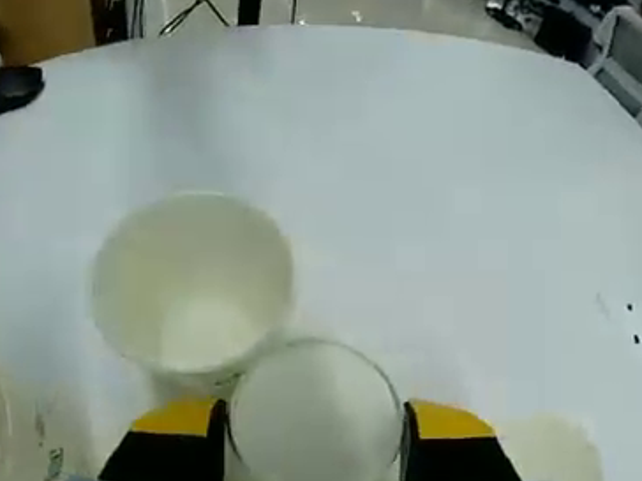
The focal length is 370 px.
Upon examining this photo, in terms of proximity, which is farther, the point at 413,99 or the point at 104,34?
the point at 104,34

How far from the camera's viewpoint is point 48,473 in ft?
0.409

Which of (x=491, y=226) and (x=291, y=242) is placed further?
(x=491, y=226)

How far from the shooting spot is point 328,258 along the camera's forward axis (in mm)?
238

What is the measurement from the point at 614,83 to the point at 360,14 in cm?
175.4

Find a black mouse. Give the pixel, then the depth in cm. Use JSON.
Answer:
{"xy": [6, 90], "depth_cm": 24.9}

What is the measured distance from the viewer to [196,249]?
0.468 ft

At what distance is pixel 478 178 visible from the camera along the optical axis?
0.317 meters

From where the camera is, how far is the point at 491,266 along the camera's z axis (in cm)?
26.0

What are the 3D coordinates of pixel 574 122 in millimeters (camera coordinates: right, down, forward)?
(405, -182, 467)

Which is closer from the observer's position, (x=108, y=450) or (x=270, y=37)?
(x=108, y=450)

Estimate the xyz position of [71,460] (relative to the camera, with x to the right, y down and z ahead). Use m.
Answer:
(-0.127, 0.117, 0.134)

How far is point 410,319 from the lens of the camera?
22.3 cm

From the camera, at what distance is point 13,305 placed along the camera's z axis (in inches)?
6.65

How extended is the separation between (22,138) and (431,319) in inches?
14.42

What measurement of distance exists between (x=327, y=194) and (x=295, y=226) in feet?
0.127

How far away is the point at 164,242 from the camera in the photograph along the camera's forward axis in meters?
0.136

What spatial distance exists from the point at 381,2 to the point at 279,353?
3.187 m
